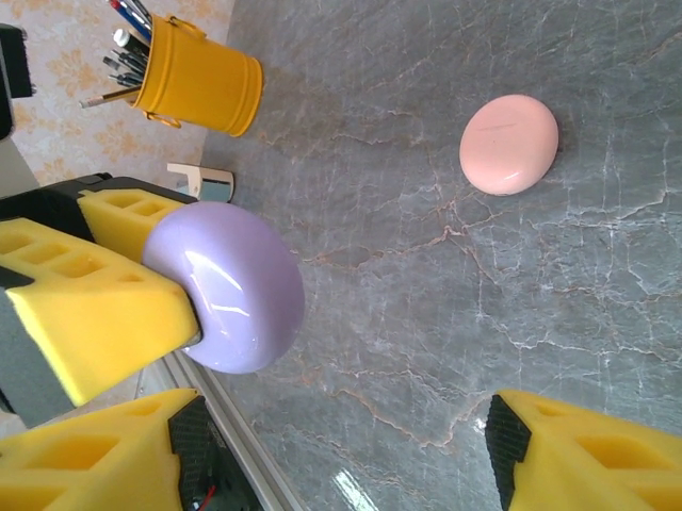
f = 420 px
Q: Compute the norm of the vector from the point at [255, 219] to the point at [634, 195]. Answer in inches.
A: 6.3
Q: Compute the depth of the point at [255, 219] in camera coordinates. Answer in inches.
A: 4.3
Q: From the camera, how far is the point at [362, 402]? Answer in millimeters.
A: 288
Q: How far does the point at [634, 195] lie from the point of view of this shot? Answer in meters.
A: 0.174
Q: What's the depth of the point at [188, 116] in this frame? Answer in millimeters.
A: 442
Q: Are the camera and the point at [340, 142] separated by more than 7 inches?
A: yes
